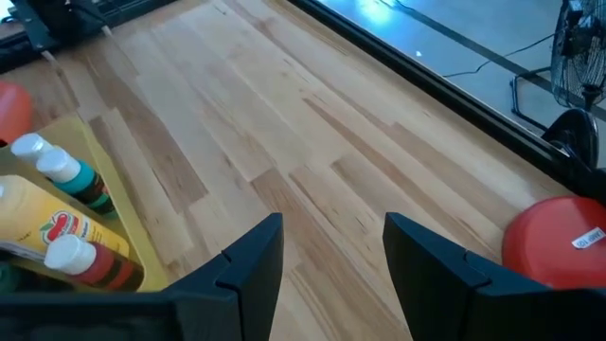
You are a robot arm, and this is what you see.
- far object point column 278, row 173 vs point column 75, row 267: point column 278, row 173
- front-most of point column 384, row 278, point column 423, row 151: point column 384, row 278
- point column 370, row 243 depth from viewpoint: 32.2 centimeters
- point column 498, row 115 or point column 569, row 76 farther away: point column 569, row 76
